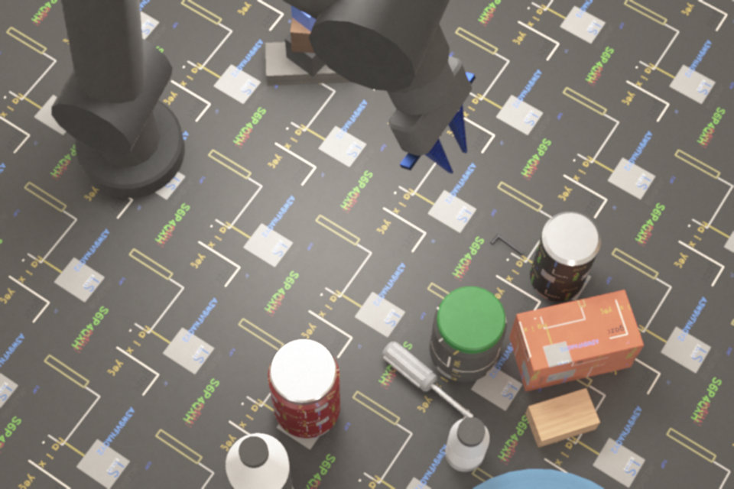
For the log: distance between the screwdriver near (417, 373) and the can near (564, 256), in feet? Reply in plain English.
The estimated distance from the can near (564, 256) to the screwdriver near (417, 373) is 0.7 feet.
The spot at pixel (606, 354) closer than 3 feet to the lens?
no
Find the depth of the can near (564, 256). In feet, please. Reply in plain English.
The can near (564, 256) lies at roughly 4.8 feet from the camera.
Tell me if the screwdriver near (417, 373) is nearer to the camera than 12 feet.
yes
